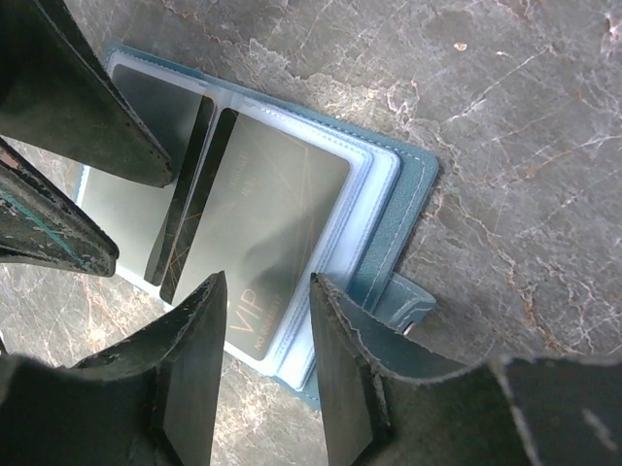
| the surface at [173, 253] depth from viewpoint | 6.9 inches. |
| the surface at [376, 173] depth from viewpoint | 5.5 inches. |
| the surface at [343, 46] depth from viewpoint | 5.9 inches. |
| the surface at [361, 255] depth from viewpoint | 5.8 inches. |
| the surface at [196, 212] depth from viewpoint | 6.6 inches. |
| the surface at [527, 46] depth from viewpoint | 5.1 inches. |
